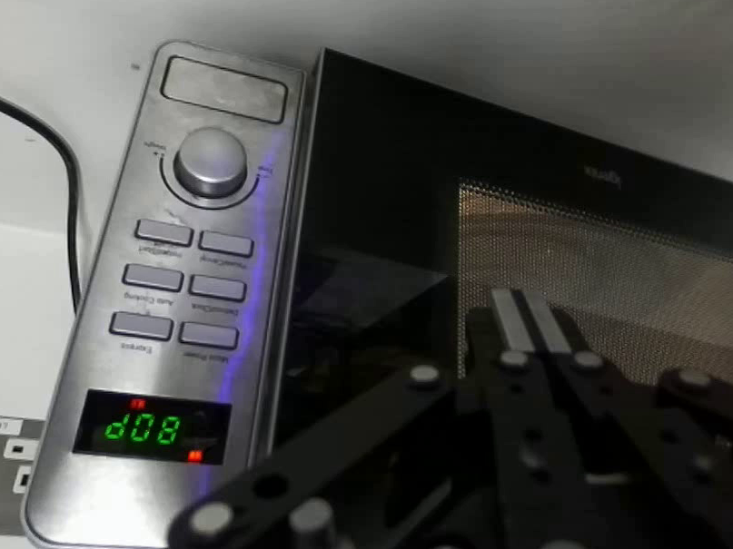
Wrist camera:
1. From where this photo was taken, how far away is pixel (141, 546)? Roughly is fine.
around 24 cm
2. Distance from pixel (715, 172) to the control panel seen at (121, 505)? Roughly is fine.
around 41 cm
